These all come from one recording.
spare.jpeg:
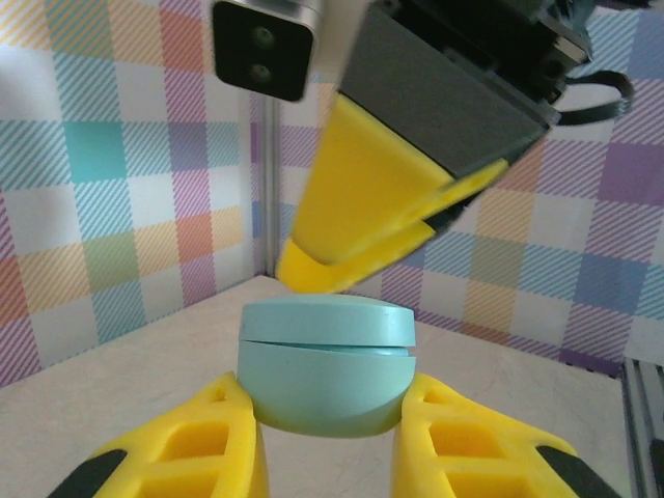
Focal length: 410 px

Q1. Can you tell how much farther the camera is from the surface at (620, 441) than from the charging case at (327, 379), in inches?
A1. About 16.1 inches further away.

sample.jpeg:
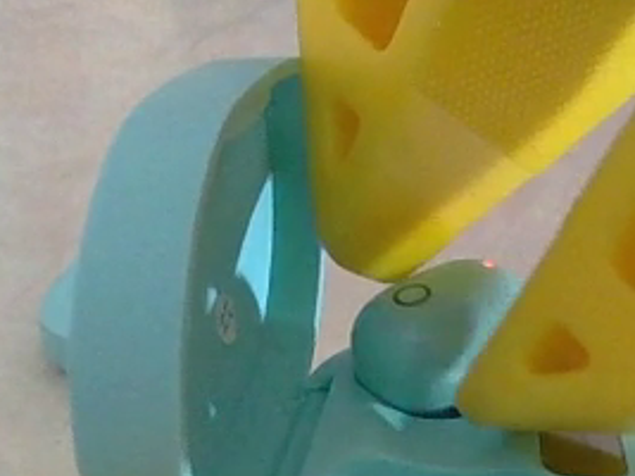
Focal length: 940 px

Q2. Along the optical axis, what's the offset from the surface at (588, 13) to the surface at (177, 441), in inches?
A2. Roughly -1.2 inches.

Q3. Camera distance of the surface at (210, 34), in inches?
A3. That's 25.6 inches.

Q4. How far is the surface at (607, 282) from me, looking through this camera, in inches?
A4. The camera is 2.8 inches from the surface at (607, 282).

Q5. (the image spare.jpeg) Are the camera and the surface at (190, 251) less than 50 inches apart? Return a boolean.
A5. True

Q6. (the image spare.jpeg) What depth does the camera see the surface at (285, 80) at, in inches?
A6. About 6.7 inches from the camera.

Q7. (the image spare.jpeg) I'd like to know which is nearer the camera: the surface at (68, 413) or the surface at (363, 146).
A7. Should be the surface at (363, 146).

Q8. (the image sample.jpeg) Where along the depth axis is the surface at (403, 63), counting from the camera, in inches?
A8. Depth: 3.4 inches.

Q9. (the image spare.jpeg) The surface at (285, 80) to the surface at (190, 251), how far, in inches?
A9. Looks like 27.1 inches.

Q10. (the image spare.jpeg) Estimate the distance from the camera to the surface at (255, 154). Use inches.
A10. 36.4 inches or so.

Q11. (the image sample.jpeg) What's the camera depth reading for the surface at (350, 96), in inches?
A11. I'd estimate 3.6 inches.

